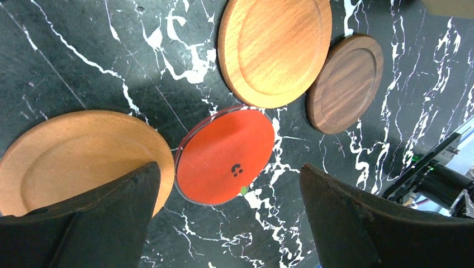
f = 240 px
Compared to the orange-brown coaster at (88, 146), is the black-rimmed orange coaster at (224, 150) more to the left or to the right in this photo?

right

Would moving the gripper ahead by 0.05 m carry its fingertips past the black-rimmed orange coaster at (224, 150)? Return a boolean.

True

